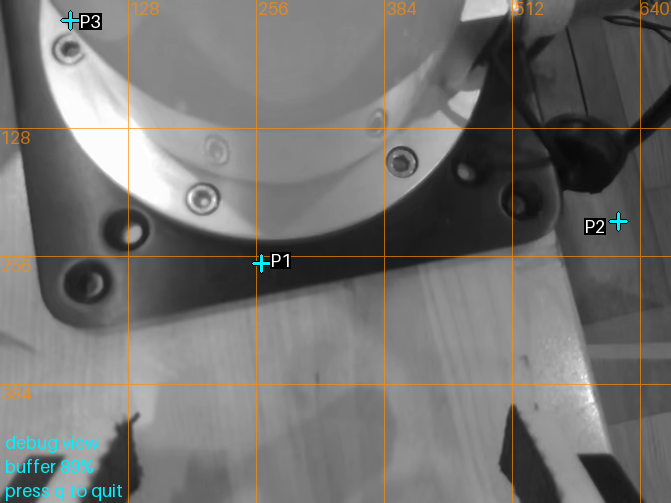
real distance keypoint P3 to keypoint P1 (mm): 81
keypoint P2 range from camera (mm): 1050
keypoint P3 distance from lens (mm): 120
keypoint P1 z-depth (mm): 180
